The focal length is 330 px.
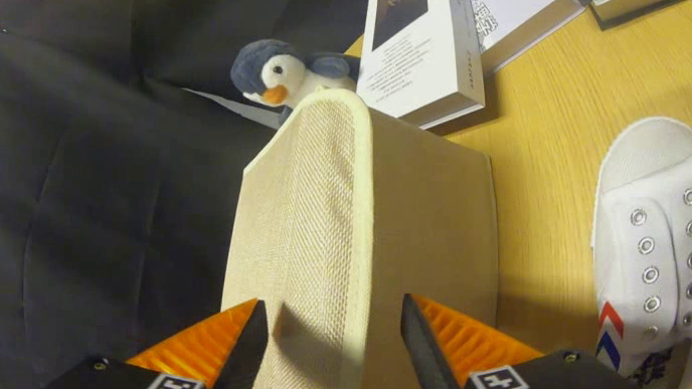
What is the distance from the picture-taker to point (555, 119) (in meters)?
0.223

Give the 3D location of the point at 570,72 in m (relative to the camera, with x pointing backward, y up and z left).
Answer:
(-0.209, 0.110, -0.188)

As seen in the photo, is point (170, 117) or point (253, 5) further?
point (170, 117)

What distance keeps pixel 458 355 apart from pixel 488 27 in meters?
0.312

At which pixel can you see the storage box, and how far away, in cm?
[433, 227], 19.6 cm

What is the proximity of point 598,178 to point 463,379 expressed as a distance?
0.186 meters

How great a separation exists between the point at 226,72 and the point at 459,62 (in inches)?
33.65

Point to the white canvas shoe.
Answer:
(664, 238)

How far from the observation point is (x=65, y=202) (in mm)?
712

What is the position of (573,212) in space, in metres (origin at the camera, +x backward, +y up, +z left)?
(-0.199, -0.019, -0.165)

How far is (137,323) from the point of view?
2.420ft

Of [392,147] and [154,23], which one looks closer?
[392,147]

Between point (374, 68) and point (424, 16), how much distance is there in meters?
0.098

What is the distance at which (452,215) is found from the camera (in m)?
0.213

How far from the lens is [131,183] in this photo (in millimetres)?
851

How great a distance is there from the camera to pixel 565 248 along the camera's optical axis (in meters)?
0.198

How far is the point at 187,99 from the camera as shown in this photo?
3.301 ft

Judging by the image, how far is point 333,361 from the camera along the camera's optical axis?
127 millimetres

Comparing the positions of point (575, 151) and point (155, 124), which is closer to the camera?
point (575, 151)
